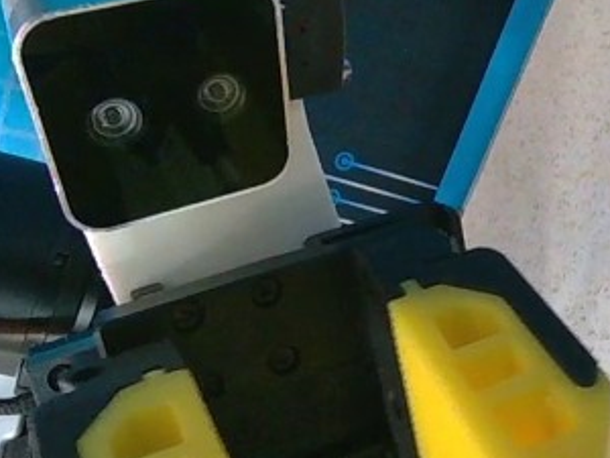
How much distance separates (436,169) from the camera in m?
0.752

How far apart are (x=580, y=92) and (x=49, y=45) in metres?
0.491

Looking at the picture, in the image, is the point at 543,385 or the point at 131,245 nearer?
the point at 543,385

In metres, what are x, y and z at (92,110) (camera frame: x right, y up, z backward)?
(-0.036, 0.020, -0.139)

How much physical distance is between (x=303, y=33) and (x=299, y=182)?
3.6 centimetres

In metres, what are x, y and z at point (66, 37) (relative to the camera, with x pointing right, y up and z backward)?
(-0.038, 0.031, -0.131)

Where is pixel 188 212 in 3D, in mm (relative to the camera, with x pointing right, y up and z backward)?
(-23, 3, -162)

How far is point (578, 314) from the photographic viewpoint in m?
0.500

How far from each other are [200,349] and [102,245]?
28 mm

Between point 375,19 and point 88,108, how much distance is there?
0.580 m

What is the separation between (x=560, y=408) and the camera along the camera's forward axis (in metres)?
0.121

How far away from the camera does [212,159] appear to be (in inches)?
6.00

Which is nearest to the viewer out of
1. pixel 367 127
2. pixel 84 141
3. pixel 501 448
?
pixel 501 448

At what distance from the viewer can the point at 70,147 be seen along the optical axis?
0.142 metres

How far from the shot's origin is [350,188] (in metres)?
0.742

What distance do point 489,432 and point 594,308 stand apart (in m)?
0.399

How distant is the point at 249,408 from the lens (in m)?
0.164

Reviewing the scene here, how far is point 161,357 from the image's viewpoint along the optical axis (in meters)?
0.144

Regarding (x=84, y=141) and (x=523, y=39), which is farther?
(x=523, y=39)

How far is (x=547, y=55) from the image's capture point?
60.6cm

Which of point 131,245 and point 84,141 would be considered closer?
point 84,141

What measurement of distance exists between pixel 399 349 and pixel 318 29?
60 mm

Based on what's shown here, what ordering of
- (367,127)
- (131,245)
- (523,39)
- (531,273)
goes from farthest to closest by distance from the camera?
1. (367,127)
2. (523,39)
3. (531,273)
4. (131,245)
